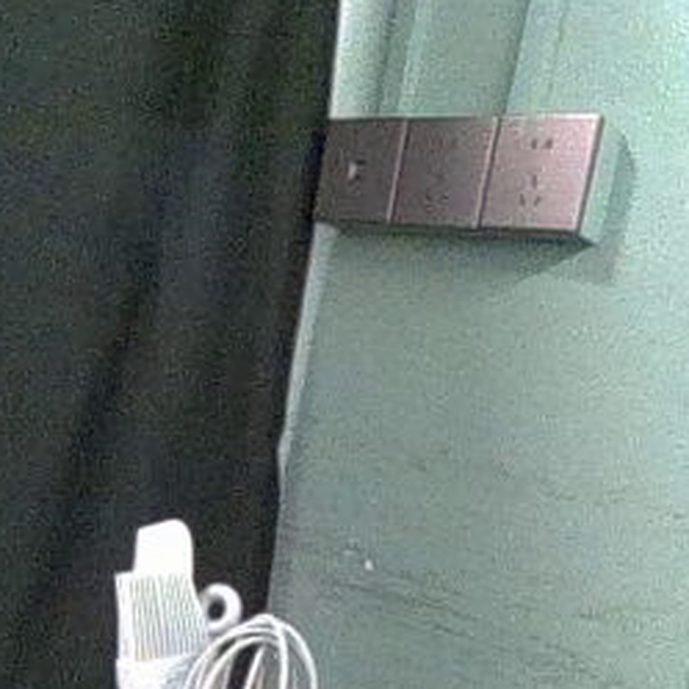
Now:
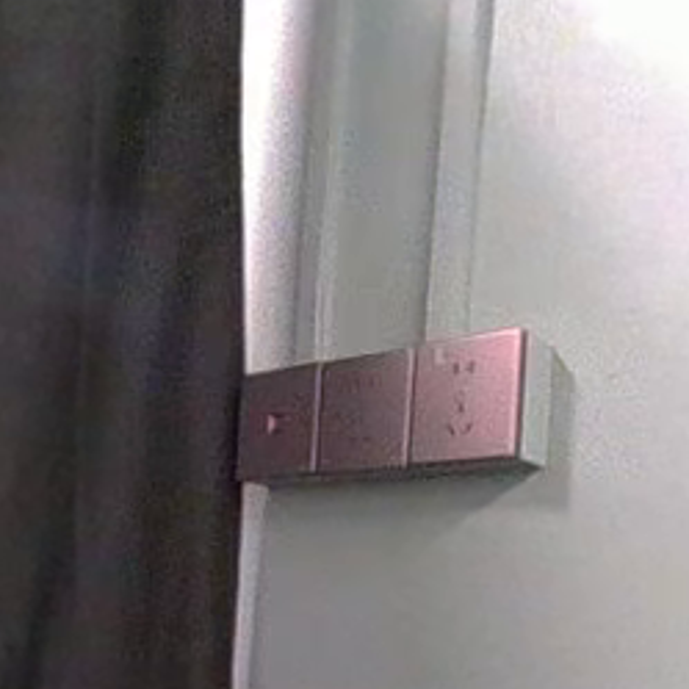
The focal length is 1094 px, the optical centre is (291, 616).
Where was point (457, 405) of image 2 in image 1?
[531, 178]
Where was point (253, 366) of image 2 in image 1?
[338, 111]
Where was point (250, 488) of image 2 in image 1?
[322, 227]
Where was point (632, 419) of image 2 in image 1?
[682, 211]
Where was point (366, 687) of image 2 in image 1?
[408, 421]
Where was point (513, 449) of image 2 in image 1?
[574, 226]
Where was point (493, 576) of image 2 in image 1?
[537, 337]
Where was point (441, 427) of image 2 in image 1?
[513, 196]
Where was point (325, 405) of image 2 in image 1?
[406, 159]
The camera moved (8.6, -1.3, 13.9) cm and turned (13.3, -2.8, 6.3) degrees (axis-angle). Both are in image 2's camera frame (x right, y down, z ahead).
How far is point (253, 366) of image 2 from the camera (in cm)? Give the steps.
Match in image 1: (338, 111)
Lens distortion: small
Corrected for the turn = (338, 111) rotated by (-13.3, 2.8, -6.3) degrees = (348, 388)
Shift in x = 348 - 253 = 95 px
Pixels from centre = 348 - 291 = 57 px
Depth = (focal length · move right - pixels from centre · move ahead) / shift = (1094 · 8.6 - 57 · 13.9) / 95 = (9408.4 - 792.3) / 95 = 8616.1 / 95 = 90.7 cm
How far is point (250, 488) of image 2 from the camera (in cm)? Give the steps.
Match in image 1: (322, 227)
Lens distortion: small
Corrected for the turn = (322, 227) rotated by (-13.3, 2.8, -6.3) degrees = (346, 491)
Shift in x = 346 - 250 = 96 px
Pixels from centre = 346 - 291 = 55 px
Depth = (focal length · move right - pixels from centre · move ahead) / shift = (1094 · 8.6 - 55 · 13.9) / 96 = (9408.4 - 764.5) / 96 = 8643.9 / 96 = 90.0 cm
